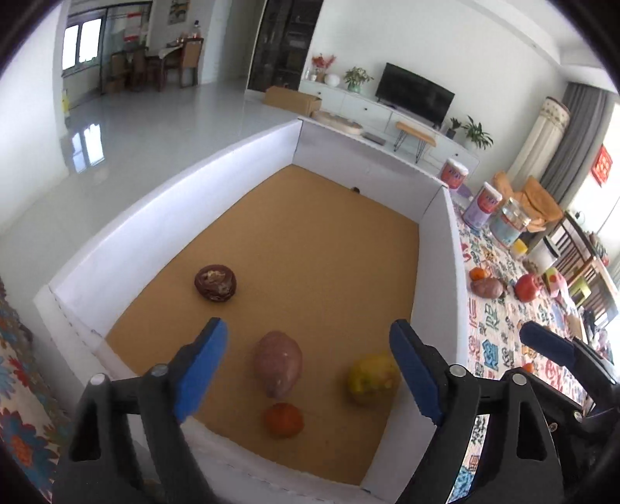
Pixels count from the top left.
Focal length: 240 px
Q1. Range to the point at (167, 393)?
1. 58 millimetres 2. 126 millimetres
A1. 1. 58 millimetres

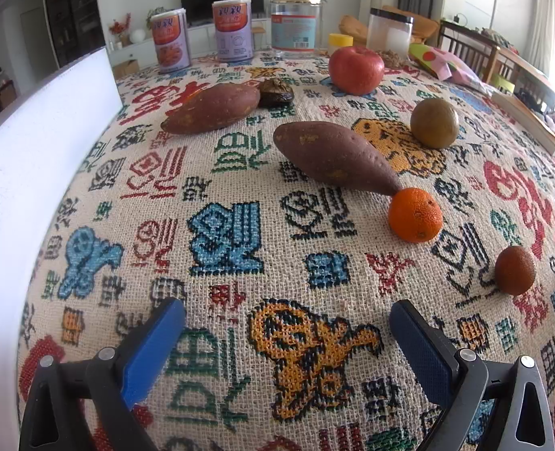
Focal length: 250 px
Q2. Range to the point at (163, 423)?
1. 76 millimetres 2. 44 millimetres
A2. 1. 76 millimetres

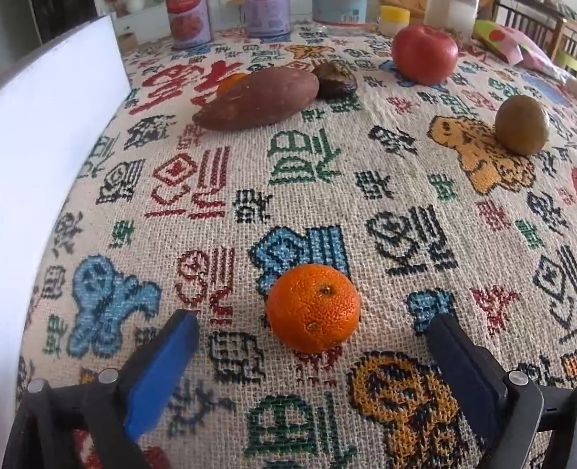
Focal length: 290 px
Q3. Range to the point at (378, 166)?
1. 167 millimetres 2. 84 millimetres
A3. 1. 167 millimetres

